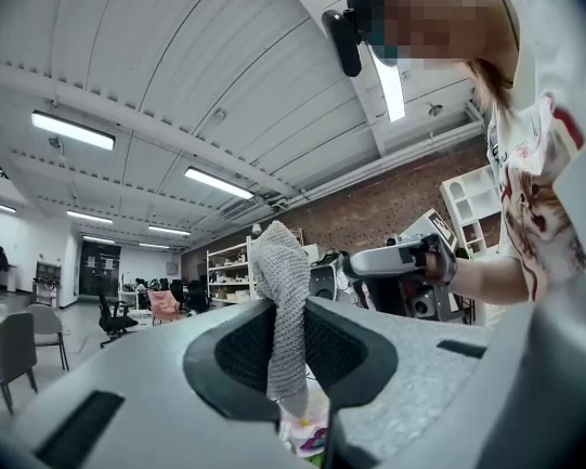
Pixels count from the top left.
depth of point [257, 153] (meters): 2.32
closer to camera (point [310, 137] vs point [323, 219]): point [310, 137]
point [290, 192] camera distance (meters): 3.48
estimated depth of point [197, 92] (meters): 1.18
